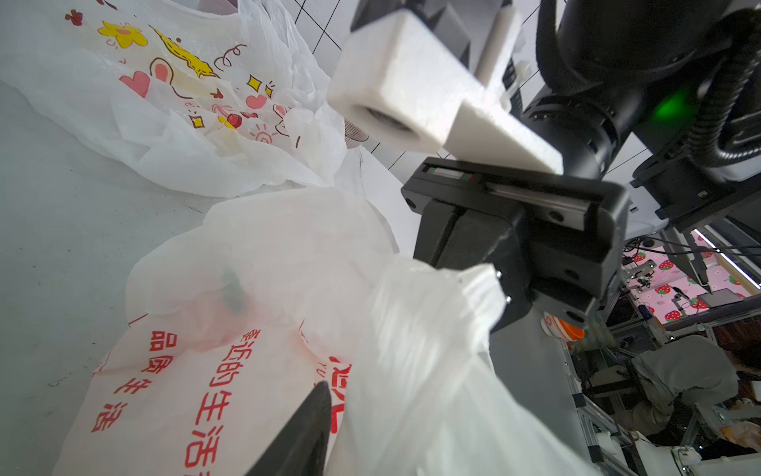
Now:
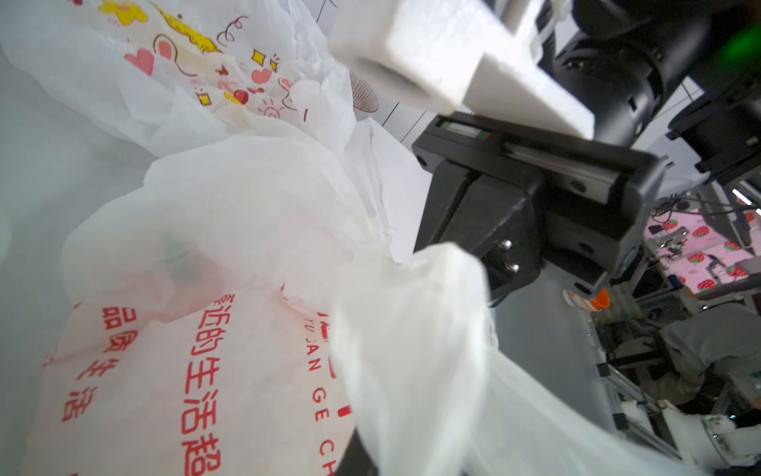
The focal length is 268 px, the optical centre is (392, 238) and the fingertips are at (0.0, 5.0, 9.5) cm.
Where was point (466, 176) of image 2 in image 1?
[453, 212]
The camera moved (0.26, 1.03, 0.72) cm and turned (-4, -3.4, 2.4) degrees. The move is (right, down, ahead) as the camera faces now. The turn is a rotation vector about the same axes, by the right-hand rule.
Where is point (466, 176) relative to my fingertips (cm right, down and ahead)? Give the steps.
Same point in image 1: (453, 212)
Lens distortion: small, but non-square pixels can throw off triangulation
Depth by eye ≈ 12.0 cm
Right of the camera ≈ 3.3 cm
Down from the camera ≈ -2.6 cm
From the fingertips = (right, down, depth) - fingertips = (3.3, -2.6, 12.0) - (0.0, 5.0, 9.5) = (3.3, -7.6, 2.5) cm
Between the fingers? no
